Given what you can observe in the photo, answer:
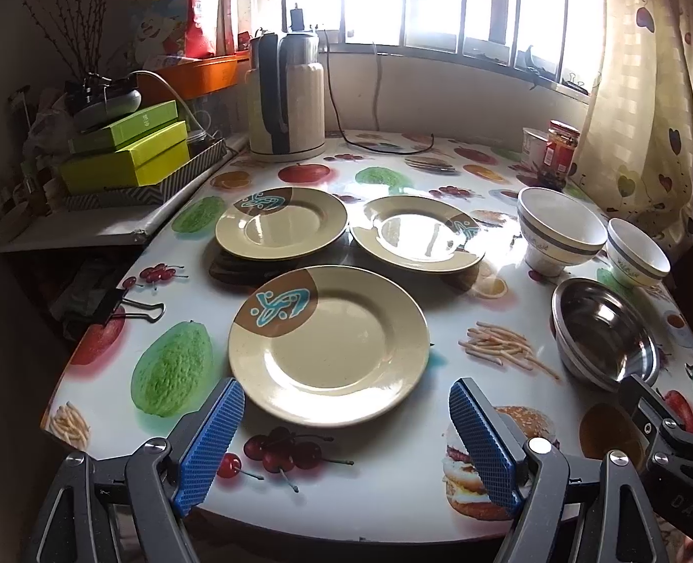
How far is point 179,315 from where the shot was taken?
252 millimetres

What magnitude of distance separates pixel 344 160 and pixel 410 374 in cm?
42.0

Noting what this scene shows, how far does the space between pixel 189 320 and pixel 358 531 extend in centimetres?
21.4

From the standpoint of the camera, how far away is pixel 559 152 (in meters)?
0.452

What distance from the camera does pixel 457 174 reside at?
494 millimetres

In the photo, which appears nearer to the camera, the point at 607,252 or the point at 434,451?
the point at 434,451

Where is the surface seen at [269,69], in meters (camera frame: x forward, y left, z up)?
(0.360, 0.108, 0.305)

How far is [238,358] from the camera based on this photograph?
20.7 centimetres

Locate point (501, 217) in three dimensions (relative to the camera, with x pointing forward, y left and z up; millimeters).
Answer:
(389, -215, 92)

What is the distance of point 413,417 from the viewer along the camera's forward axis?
0.188m

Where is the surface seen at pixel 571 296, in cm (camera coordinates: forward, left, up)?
(23.1, -20.6, -1.1)

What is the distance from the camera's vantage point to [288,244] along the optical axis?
1.035 feet

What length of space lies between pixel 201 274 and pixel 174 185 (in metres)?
0.249

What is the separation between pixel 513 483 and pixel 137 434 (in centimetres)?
22.9

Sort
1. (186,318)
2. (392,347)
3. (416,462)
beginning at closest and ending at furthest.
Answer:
(416,462), (392,347), (186,318)

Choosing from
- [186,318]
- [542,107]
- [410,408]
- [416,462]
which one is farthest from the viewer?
[542,107]

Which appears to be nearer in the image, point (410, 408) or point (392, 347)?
point (410, 408)

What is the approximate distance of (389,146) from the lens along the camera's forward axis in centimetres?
60.1

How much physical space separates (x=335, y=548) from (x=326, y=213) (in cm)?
32.1

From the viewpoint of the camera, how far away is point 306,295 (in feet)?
0.862

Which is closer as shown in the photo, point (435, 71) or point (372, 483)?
point (372, 483)

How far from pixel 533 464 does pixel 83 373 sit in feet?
1.044

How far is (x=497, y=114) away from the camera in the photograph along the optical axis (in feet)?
2.088
